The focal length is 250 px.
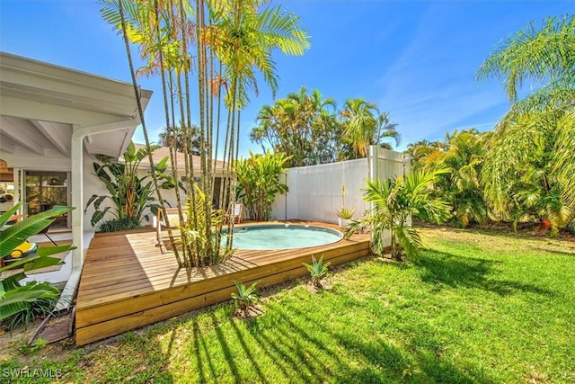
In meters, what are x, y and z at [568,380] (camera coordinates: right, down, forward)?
(2.73, 1.84, 2.39)

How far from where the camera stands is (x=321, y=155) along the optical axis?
22062 millimetres

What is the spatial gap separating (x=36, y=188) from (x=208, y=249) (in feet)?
31.7

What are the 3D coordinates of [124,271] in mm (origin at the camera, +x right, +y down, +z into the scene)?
(-2833, 1373, 4262)

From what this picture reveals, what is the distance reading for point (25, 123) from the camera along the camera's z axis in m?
5.75

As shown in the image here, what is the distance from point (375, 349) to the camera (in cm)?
281

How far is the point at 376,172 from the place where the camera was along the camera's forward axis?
6.73m

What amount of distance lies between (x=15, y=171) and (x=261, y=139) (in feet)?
50.5

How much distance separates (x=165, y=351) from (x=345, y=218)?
24.3ft

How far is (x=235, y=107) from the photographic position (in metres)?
5.02

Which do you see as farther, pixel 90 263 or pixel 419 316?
pixel 90 263

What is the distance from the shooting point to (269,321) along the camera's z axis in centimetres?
338

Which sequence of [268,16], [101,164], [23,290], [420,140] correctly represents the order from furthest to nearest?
[420,140] > [101,164] > [268,16] > [23,290]

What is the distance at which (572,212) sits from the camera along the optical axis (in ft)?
26.4

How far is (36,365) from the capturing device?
253cm

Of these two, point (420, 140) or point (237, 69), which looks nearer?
point (237, 69)

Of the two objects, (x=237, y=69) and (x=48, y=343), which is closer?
(x=48, y=343)

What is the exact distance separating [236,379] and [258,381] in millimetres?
208

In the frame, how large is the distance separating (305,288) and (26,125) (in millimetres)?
7551

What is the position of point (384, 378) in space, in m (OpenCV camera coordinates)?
(0.94, 1.80, 2.38)

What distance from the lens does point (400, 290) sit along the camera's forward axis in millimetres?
4410

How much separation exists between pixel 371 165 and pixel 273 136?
608 inches

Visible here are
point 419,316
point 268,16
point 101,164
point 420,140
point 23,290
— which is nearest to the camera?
point 23,290
